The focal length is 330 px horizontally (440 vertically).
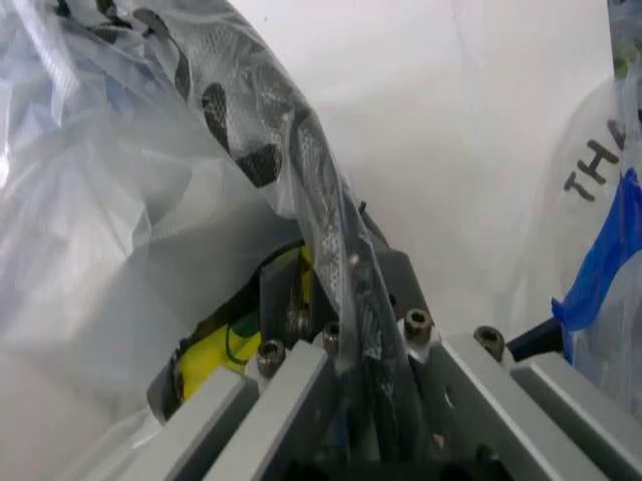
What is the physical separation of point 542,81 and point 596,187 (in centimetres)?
9.3

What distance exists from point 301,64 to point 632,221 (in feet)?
1.01

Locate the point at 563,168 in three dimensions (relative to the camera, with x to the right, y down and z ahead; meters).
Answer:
(0.259, -0.057, 0.340)

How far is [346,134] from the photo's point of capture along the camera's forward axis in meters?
0.34

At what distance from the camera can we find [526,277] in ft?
1.34

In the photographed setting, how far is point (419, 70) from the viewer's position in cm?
31.8

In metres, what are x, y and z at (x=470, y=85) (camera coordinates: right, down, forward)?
(0.153, -0.117, 0.323)

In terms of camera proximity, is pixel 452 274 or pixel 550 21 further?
pixel 452 274

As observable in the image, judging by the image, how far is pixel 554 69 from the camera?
318 millimetres

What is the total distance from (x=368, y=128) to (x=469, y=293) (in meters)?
0.21

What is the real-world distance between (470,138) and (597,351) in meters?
0.19

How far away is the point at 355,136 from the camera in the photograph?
34.3cm

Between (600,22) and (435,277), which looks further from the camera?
(435,277)

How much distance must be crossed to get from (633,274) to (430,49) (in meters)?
0.23

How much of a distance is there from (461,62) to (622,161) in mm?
155

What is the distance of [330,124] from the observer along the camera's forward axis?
339mm

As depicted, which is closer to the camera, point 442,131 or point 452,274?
point 442,131

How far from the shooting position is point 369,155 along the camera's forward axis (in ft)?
1.15

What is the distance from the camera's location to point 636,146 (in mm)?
278

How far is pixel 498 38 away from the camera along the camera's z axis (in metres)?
0.31

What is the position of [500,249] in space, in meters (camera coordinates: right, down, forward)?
(0.221, 0.007, 0.393)
